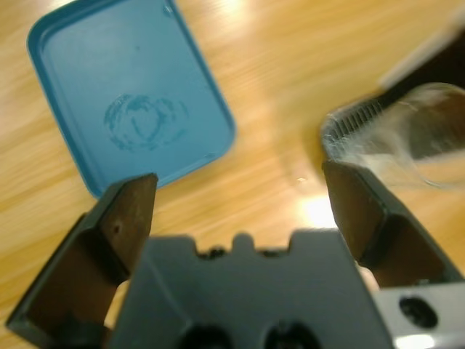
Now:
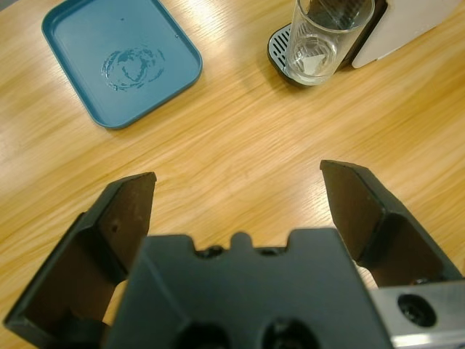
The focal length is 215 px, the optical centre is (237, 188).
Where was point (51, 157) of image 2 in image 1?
[32, 226]
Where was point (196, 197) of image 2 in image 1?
hidden
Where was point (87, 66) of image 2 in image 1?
[85, 108]
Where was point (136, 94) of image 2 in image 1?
[147, 157]
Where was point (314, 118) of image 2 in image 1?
hidden
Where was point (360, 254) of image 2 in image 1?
on the gripper
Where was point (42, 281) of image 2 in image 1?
on the gripper
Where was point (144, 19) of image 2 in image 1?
[166, 55]
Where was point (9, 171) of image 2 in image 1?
out of view
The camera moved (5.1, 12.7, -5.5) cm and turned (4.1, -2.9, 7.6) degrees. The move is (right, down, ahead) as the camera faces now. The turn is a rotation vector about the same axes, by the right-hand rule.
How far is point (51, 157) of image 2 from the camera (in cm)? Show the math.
Same point in image 1: (32, 226)
Lens distortion: small
With the camera's turn undone = (32, 226) rotated by (-4.1, 2.9, -7.6) degrees = (56, 266)
Disparity in y = 266 − 157 = 109 px
Pixels from centre = 266 − 188 = 78 px
Depth = (focal length × move down − pixels from centre × move ahead) / disparity = (215 × 12.7 − 78 × (-5.5)) / 109 = (2730.5 − (-429)) / 109 = 3159.5 / 109 = 29.0 cm
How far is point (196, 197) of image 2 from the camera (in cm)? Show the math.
Same point in image 1: hidden, so can't triangulate
Depth by eye ≈ 27.8 cm
